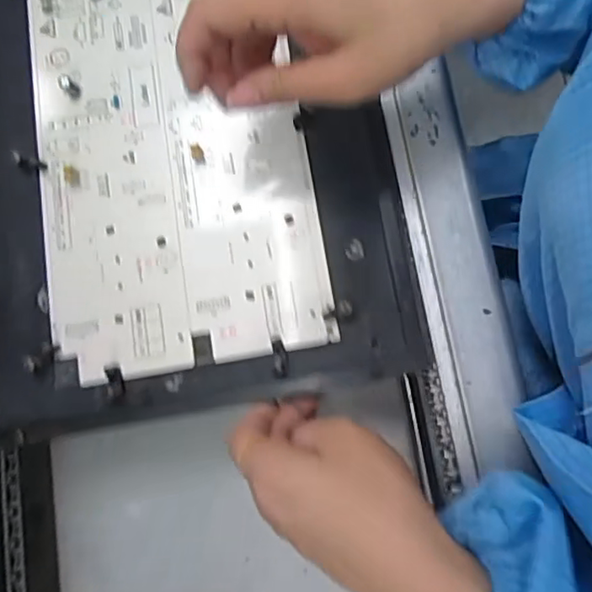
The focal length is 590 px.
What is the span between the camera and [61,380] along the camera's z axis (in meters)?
0.369

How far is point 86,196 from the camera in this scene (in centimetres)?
38.5

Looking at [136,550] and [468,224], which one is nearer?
[468,224]

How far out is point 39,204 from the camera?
0.388 meters

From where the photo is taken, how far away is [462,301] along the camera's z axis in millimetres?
356

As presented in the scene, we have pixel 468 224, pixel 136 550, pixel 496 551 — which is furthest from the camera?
pixel 136 550

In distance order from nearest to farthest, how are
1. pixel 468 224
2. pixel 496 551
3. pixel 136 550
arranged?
1. pixel 496 551
2. pixel 468 224
3. pixel 136 550

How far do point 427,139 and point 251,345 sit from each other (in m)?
0.170

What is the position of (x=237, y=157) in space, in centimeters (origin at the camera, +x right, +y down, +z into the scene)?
(-3.8, -9.0, 37.7)

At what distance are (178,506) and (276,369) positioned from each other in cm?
18.0

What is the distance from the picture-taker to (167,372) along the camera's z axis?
37.3cm

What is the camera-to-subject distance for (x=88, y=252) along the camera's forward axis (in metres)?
0.381

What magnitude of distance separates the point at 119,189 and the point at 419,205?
0.193 meters

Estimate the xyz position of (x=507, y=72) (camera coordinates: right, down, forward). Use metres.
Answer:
(0.117, -0.123, 0.310)

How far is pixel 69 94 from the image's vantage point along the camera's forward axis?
388mm

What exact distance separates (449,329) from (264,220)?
0.434 feet

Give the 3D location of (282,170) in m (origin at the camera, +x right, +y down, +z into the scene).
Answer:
(-0.009, -0.082, 0.377)

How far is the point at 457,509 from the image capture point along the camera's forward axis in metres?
0.308

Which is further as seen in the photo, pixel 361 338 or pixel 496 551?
pixel 361 338

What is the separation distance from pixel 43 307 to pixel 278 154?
17.4 centimetres

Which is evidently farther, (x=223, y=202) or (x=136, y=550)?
(x=136, y=550)

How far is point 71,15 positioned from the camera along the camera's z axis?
395mm

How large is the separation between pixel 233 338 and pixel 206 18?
18.9 cm
